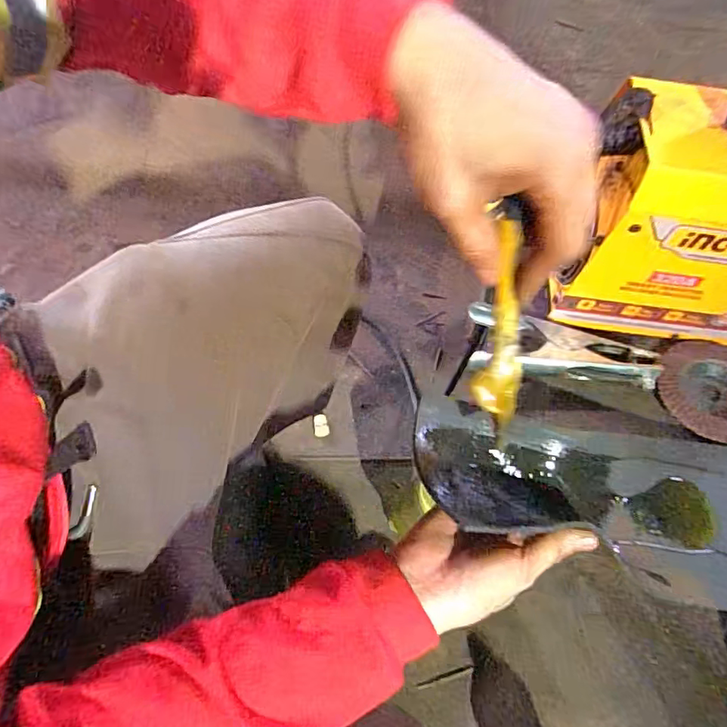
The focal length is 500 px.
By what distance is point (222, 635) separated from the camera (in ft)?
0.940

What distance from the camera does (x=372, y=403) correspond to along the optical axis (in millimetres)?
748

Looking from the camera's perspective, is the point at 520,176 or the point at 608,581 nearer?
the point at 520,176

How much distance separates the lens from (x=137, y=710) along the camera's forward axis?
0.258 metres

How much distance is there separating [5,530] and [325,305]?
0.322m

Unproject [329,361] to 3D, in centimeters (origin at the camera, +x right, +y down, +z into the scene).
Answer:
(-3.6, -0.2, 53.4)

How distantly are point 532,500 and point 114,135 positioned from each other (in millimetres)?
1032

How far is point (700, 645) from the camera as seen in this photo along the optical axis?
61.2 centimetres

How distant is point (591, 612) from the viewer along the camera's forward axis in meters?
0.637

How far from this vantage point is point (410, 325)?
2.667 feet

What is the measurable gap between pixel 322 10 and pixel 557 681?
2.291ft

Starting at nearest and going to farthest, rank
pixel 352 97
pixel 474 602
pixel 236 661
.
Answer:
pixel 352 97 < pixel 236 661 < pixel 474 602

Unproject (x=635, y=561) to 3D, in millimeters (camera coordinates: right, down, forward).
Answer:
(196, 143, 363)

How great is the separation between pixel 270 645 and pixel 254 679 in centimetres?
1.7

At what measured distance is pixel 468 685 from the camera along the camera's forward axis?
1.913ft

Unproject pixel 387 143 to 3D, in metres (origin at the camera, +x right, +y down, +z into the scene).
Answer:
(0.044, -0.405, 0.929)

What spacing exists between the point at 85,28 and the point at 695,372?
519 millimetres

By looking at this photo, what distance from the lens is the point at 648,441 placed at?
38.3 cm

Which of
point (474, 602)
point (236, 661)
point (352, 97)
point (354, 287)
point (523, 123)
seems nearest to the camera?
point (523, 123)

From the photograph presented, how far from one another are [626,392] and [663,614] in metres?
0.378

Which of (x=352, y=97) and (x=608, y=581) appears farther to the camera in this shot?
(x=608, y=581)

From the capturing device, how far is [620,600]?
2.099 feet
